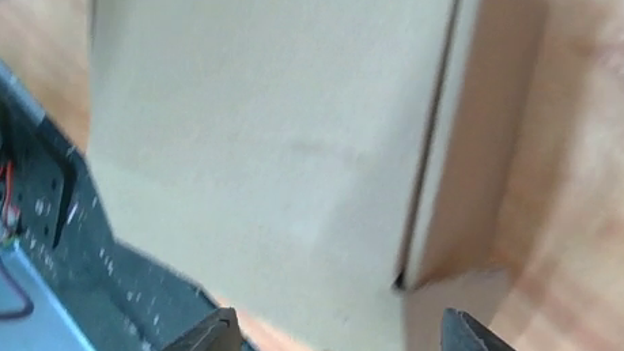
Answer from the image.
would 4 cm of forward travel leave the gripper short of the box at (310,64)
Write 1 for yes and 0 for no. 1
